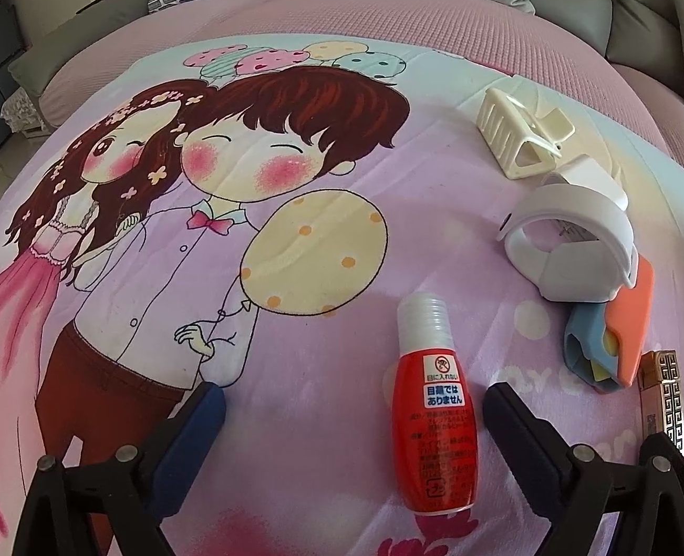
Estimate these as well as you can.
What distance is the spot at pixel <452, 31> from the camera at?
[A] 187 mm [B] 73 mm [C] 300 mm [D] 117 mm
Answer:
[C]
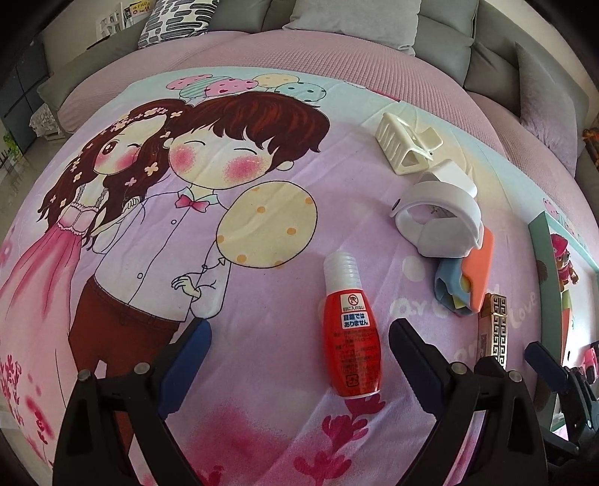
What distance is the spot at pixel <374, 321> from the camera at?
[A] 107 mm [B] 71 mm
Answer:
[A]
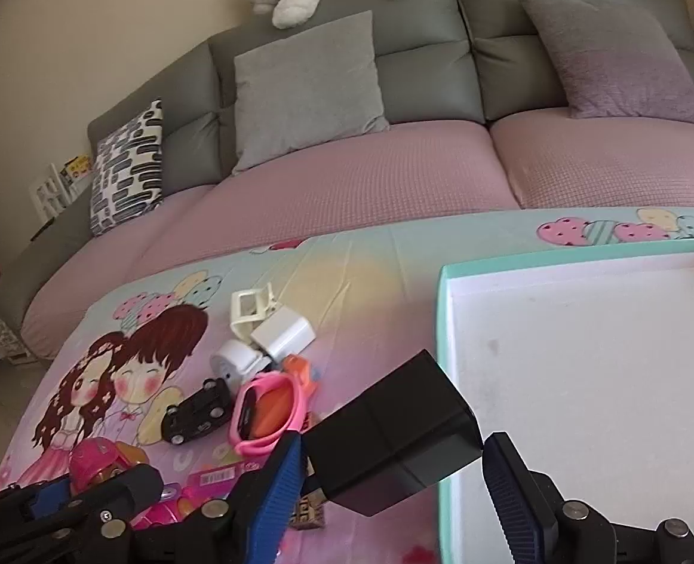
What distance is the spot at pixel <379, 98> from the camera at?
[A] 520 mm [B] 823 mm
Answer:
[B]
